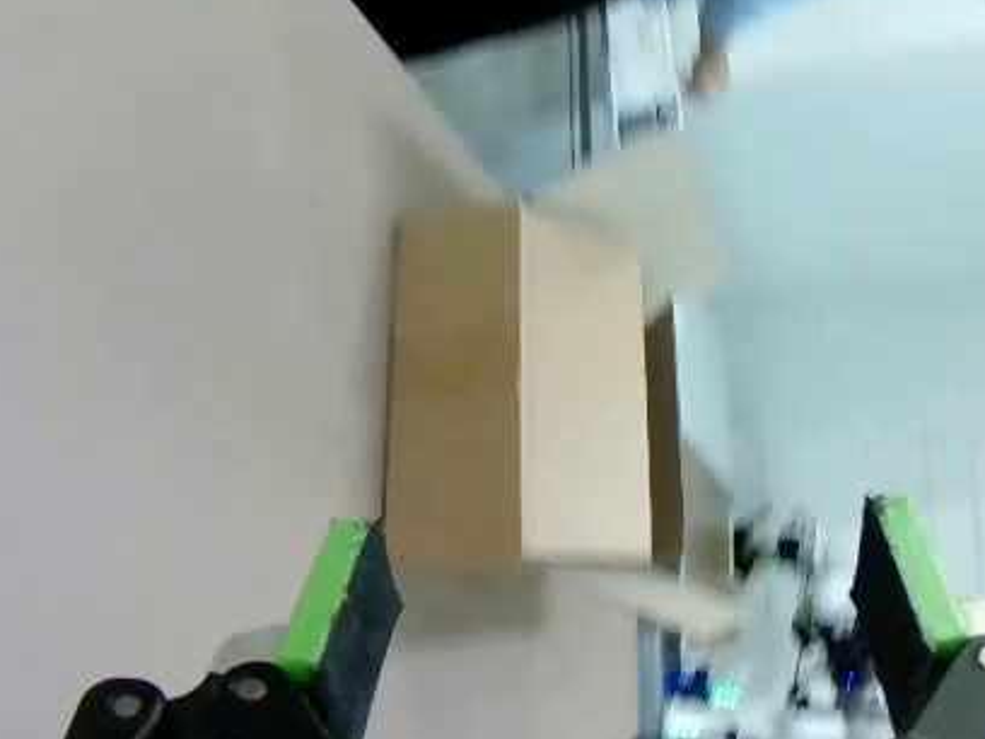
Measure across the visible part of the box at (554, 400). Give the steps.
Real size ≈ 27.7 cm
Opposite edges: (548, 563), (563, 186)
Apparent size = √((563 − 548)² + (563 − 186)²) = 377 px
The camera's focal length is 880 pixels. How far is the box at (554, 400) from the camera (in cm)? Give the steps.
Depth = focal length × real size ÷ apparent size = 880 × 27.7 ÷ 377 = 64.7 cm
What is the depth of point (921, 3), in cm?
206.7
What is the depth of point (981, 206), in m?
2.821
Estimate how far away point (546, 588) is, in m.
0.840
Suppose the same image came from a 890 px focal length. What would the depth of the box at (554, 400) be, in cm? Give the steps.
Depth = focal length × real size ÷ apparent size = 890 × 27.7 ÷ 377 = 65.4 cm
